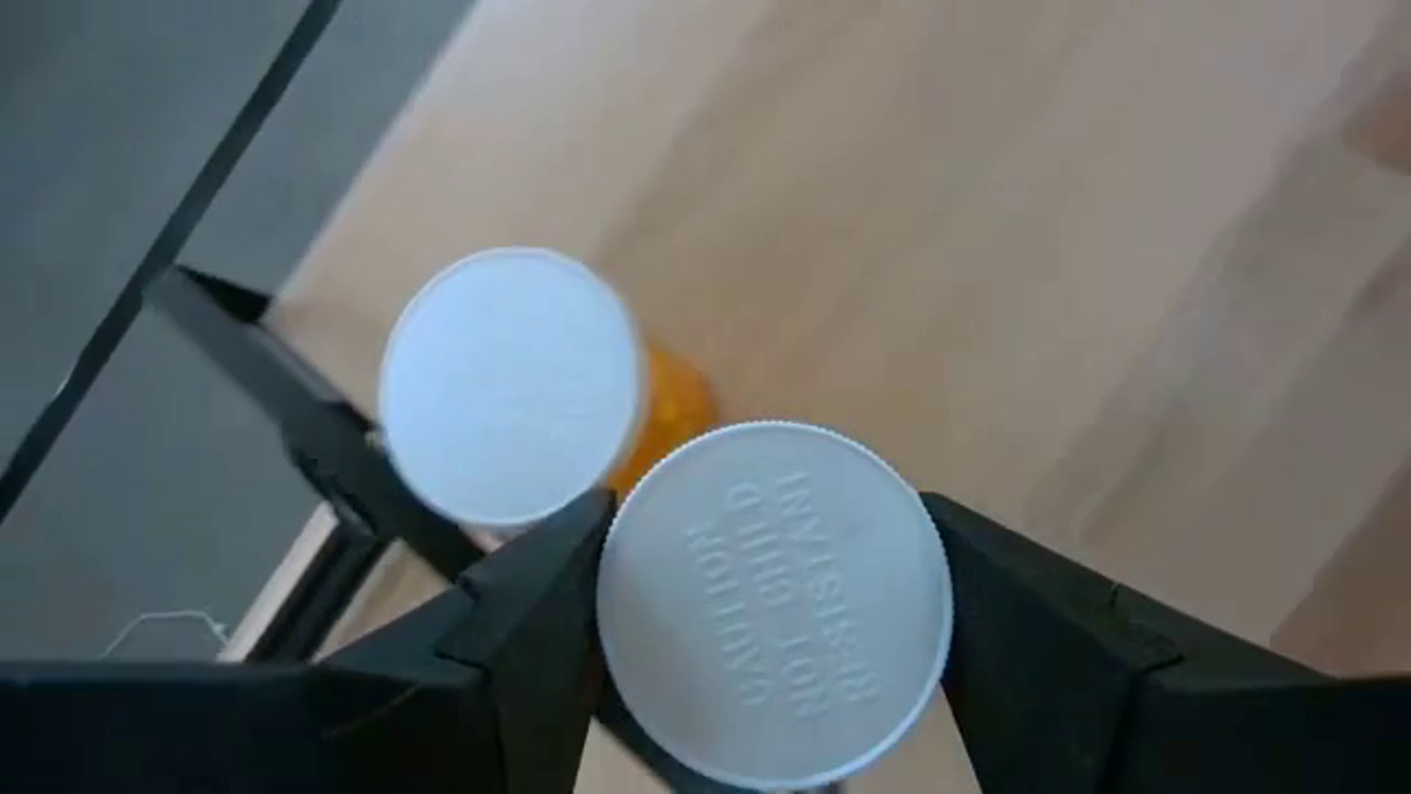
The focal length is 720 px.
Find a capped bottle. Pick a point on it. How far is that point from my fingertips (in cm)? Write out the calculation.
Where the fingertips would meet: at (776, 527), depth ~ 11.0 cm
Capped bottle: at (774, 601), depth ~ 8.9 cm
Ahead = object depth - fingertip depth = 8.9 - 11.0 = -2.1 cm
Right of the fingertips ~ -0.2 cm
Down from the fingertips ~ 0.6 cm
Total distance = sqrt(ahead**2 + right**2 + down**2) = sqrt((-2.1)**2 + (-0.2)**2 + 0.6**2) = 2.2 cm
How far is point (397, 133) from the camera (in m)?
0.20
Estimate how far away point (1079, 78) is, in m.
0.30
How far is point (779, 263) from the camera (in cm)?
17.5
